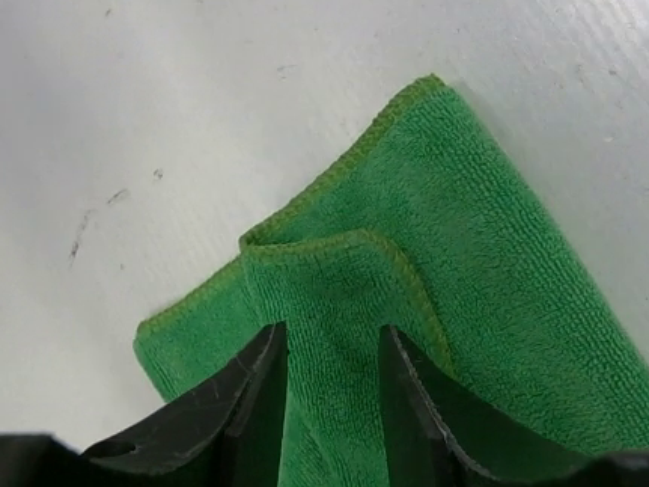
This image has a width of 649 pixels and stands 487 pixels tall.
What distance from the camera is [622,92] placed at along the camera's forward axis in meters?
0.139

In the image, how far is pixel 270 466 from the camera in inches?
4.44

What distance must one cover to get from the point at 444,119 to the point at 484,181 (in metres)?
0.018

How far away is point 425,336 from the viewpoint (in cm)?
15.9

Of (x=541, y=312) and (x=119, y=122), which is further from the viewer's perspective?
(x=119, y=122)

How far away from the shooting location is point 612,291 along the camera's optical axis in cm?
14.4

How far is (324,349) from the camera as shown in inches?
6.77

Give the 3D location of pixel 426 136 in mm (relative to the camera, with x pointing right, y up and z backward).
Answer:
(26, 27, -152)

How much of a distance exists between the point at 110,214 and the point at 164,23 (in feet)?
0.237

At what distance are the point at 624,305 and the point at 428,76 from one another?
75mm

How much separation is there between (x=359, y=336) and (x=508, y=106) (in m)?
0.074

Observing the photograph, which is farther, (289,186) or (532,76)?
(289,186)

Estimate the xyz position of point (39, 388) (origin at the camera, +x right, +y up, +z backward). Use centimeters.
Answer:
(-12.4, -6.3, -25.7)

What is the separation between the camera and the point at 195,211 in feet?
0.672

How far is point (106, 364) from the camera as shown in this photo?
235 millimetres

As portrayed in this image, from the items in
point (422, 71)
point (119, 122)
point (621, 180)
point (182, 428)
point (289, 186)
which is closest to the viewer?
point (182, 428)

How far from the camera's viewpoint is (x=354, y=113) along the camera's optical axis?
173 mm

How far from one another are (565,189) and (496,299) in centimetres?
3.2

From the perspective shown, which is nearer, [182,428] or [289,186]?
[182,428]

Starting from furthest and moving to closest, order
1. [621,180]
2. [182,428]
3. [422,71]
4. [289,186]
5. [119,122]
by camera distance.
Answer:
[119,122] → [289,186] → [422,71] → [621,180] → [182,428]

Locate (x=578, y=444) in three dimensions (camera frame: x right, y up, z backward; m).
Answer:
(0.064, -0.051, -0.146)

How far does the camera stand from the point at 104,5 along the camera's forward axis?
216 millimetres
